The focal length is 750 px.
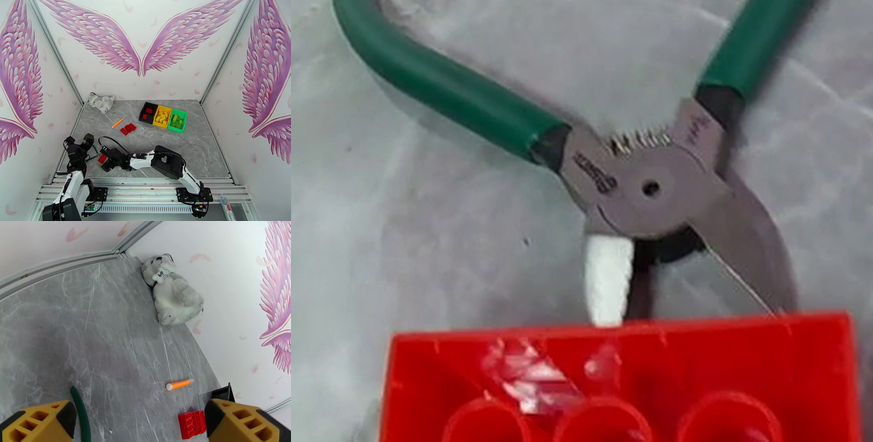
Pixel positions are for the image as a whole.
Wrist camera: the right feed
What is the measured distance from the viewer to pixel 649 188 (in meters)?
0.121

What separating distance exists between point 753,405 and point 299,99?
5.40 inches

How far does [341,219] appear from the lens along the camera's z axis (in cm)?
14.9

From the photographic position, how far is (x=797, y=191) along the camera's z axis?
0.409 ft

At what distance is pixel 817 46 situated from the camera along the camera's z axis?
140mm

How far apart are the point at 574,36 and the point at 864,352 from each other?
9.0 centimetres

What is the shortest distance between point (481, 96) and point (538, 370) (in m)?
0.062

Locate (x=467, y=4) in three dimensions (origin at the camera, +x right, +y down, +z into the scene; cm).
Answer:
(-2.9, -5.2, 17.3)

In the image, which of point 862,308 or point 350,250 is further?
point 350,250

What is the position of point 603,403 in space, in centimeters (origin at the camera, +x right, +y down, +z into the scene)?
(0.2, 2.2, 9.0)

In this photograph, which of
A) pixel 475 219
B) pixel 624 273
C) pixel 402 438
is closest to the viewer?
pixel 402 438

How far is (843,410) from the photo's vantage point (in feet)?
0.271

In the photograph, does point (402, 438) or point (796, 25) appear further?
point (796, 25)

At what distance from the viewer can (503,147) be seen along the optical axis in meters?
0.139

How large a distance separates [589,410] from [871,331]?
48 millimetres

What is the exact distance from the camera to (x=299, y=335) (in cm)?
13.7

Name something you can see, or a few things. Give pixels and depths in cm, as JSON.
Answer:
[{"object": "red lego", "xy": [617, 440], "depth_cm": 9.1}]

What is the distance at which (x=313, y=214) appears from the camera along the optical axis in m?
0.152
